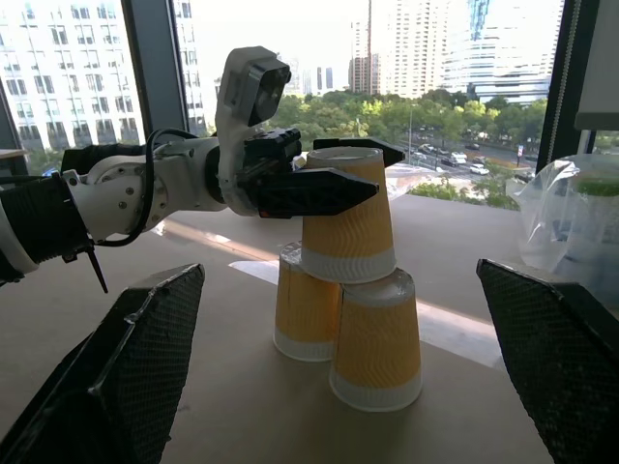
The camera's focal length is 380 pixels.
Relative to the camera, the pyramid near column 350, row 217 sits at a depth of 25.0 centimetres.
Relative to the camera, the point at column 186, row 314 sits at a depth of 8.9 centimetres.
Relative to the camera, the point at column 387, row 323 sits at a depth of 25.5 centimetres.
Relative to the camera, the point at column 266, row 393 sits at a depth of 28.4 centimetres.
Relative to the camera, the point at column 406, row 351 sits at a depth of 26.2 centimetres.
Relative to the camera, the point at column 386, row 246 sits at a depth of 26.6 centimetres.
